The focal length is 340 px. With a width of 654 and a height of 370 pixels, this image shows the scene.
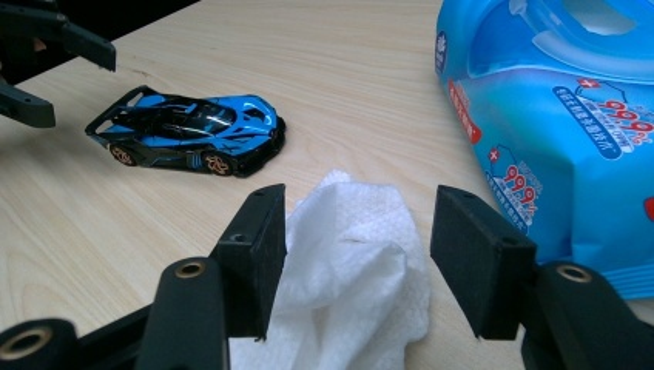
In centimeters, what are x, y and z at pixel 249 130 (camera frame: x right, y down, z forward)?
(-5.5, -3.9, 23.8)

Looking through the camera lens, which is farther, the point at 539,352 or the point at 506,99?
the point at 506,99

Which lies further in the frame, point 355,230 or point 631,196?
point 355,230

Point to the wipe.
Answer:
(347, 261)

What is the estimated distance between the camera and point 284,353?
5.45 inches

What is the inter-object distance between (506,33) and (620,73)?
5.3 centimetres

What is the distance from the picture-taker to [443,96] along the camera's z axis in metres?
0.256

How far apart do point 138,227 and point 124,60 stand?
0.347 m

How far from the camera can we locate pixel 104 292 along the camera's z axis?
7.19 inches

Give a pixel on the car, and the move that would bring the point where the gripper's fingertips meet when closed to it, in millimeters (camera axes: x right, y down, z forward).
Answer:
(188, 131), offset (-107, -44, 126)

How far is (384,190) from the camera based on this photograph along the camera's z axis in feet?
0.587

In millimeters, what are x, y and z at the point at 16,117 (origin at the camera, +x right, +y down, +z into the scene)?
(-208, -45, 224)

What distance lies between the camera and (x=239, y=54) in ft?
1.291

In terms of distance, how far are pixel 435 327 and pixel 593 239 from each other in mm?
66

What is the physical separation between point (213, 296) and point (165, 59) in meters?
0.451

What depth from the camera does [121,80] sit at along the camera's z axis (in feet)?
1.326

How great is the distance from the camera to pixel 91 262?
200 mm

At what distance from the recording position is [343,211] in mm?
175

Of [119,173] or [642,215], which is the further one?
[119,173]
